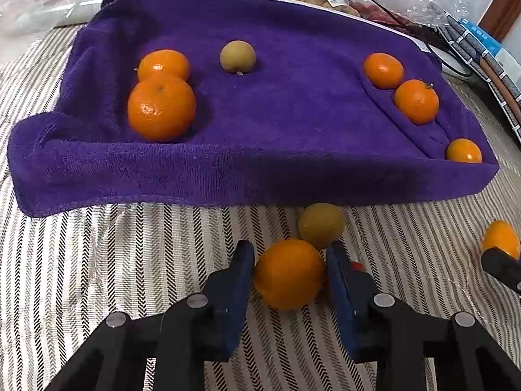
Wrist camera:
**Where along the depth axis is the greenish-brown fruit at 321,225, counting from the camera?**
Approx. 0.135 m

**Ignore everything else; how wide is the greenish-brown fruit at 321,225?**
Approx. 0.024 m

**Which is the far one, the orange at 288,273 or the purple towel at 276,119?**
The purple towel

